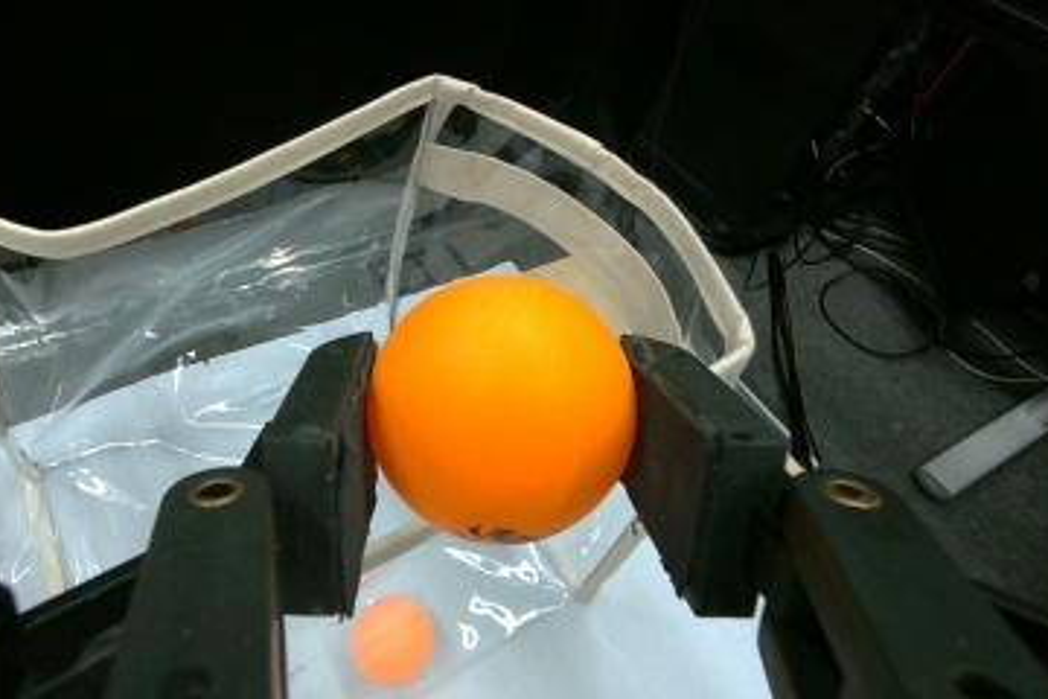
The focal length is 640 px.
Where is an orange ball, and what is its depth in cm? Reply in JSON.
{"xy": [391, 633], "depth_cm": 31.2}
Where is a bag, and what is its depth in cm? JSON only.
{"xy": [65, 362], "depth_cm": 31.4}
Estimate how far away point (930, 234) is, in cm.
153.4
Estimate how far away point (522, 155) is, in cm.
28.6
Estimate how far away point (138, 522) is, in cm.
34.4
